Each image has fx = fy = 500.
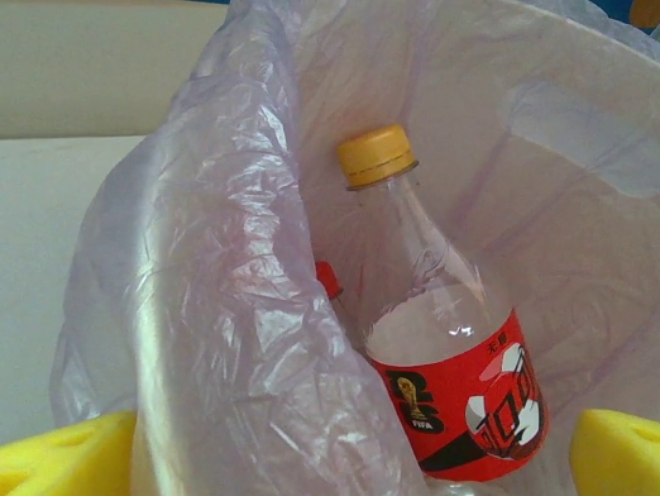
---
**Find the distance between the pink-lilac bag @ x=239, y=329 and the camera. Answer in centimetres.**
8.8 cm

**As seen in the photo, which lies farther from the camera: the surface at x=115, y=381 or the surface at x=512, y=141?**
the surface at x=512, y=141

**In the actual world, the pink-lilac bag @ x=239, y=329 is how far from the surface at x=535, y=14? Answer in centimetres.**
17.6 cm

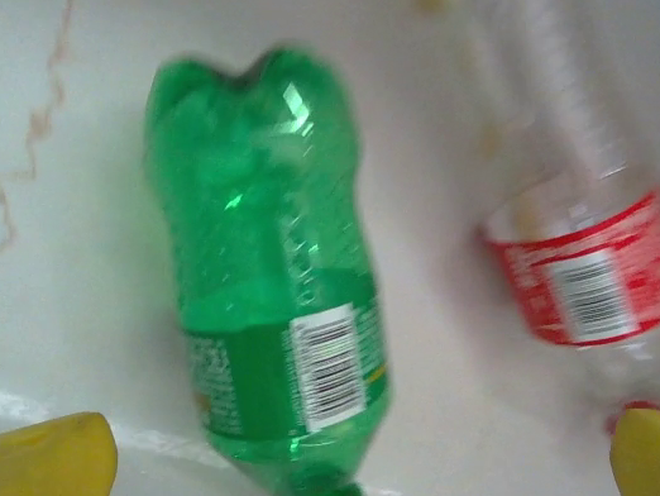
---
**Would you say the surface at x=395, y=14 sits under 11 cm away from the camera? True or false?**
false

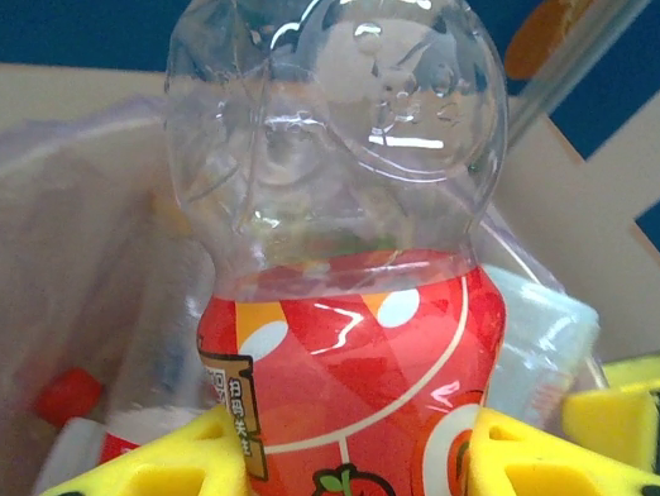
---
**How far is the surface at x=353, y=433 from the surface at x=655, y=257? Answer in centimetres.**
72.6 cm

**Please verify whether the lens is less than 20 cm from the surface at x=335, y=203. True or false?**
true

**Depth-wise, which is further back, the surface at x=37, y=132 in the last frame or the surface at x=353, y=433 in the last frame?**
the surface at x=37, y=132 in the last frame

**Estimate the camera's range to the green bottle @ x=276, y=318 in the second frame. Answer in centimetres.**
12.8 cm

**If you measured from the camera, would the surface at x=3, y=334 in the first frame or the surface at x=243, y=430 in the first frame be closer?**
the surface at x=243, y=430 in the first frame

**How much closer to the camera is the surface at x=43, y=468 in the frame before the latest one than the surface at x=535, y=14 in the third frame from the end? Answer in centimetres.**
11.4 cm

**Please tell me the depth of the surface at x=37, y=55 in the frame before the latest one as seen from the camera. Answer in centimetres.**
15.5 cm

